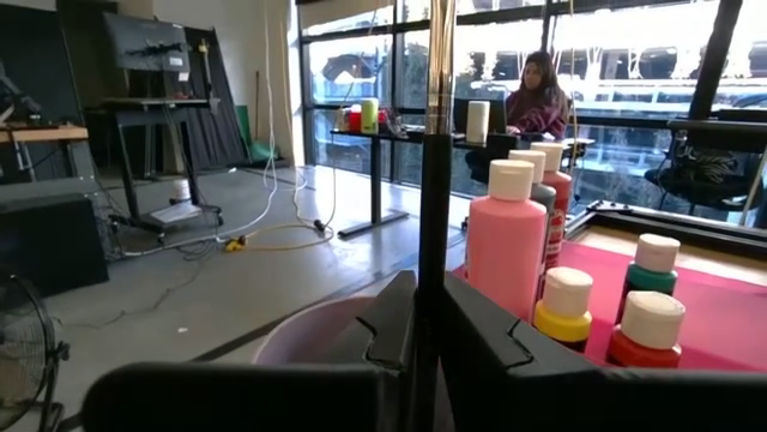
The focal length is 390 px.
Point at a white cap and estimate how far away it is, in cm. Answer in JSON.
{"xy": [653, 312], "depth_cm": 20.2}
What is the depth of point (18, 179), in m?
2.216
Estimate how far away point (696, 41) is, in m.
2.606
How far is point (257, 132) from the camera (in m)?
5.187
